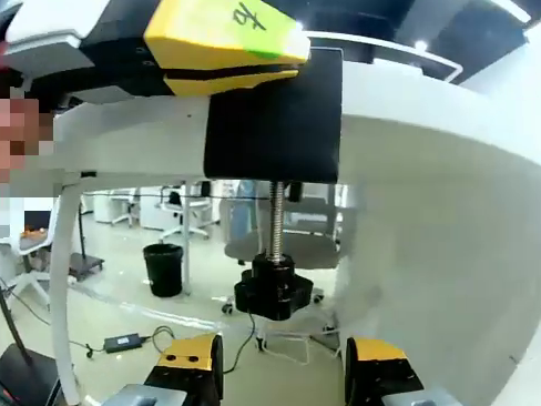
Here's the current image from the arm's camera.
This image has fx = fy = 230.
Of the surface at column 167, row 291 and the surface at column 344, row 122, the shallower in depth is the surface at column 344, row 122.
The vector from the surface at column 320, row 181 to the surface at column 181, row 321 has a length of 49.0 inches.
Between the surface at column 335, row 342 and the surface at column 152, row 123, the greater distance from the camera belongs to the surface at column 335, row 342.
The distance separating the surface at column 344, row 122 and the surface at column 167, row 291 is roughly 59.0 inches.
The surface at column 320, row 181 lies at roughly 3.1 inches from the camera.
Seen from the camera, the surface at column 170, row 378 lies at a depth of 2.3 inches.
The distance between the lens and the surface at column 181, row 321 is 41.3 inches.
